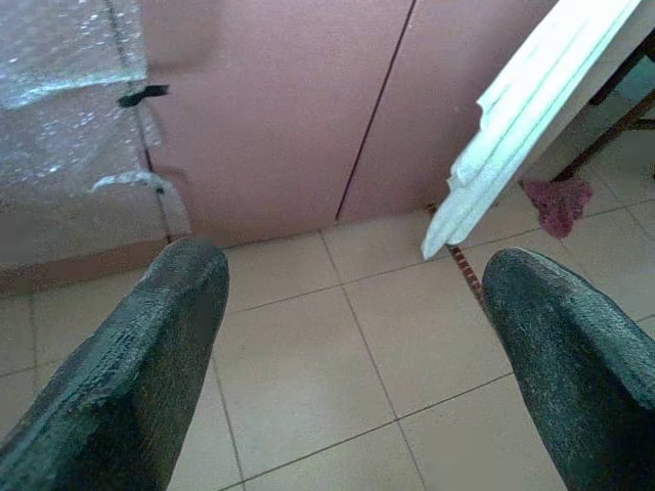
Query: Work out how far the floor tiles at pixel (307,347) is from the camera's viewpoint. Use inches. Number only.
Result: 32.4
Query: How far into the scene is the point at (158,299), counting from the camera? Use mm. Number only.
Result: 70
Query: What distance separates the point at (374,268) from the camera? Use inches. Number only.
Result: 36.5
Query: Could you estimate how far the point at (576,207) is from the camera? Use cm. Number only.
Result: 110.3
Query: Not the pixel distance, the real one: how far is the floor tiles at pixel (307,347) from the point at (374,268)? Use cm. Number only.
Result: 23.4
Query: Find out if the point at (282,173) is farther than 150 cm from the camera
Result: No.
